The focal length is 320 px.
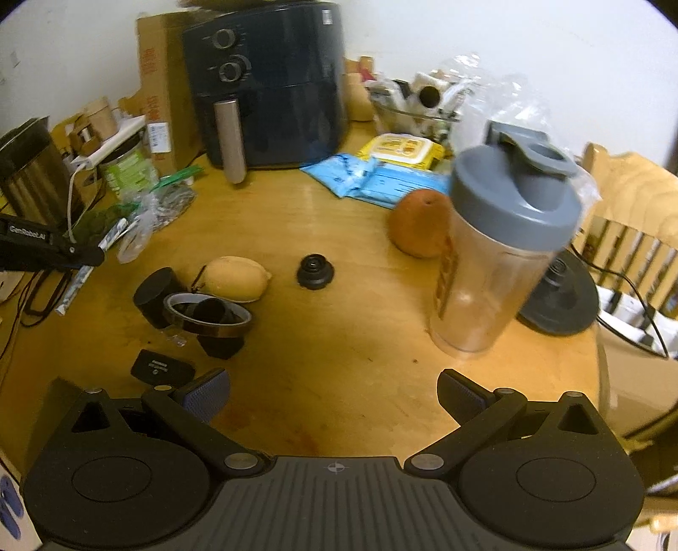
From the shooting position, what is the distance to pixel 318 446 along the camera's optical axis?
239 mm

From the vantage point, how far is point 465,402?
4.08 inches

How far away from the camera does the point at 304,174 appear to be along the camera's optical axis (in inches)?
19.50

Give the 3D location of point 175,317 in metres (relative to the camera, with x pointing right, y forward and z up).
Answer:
(-0.135, 0.245, -0.020)

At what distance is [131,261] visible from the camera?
395 mm

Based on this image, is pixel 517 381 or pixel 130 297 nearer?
pixel 517 381

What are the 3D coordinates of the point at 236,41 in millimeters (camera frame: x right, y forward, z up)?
(-137, 318, 348)

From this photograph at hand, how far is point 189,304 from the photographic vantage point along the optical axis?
29.2 centimetres

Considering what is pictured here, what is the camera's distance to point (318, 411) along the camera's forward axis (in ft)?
0.847

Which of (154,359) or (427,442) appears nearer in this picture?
(427,442)

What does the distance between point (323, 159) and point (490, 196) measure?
0.402 meters

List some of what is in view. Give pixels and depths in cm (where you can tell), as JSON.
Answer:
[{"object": "dark air fryer", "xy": [267, 85], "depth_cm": 38.1}, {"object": "tape ring", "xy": [208, 318]}, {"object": "black cylinder", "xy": [155, 293], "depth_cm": 28.3}, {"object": "flat black case", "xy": [163, 368], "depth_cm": 27.1}, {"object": "black knob", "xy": [315, 271], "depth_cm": 33.0}, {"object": "tan oval pouch", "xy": [237, 280], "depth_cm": 30.2}]

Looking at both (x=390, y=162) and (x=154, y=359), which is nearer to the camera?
(x=154, y=359)

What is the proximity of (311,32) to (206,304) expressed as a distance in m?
0.394

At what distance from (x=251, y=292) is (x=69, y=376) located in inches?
10.58

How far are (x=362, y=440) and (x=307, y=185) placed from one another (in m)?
0.377

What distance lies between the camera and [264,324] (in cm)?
31.7

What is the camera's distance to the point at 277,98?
399 millimetres
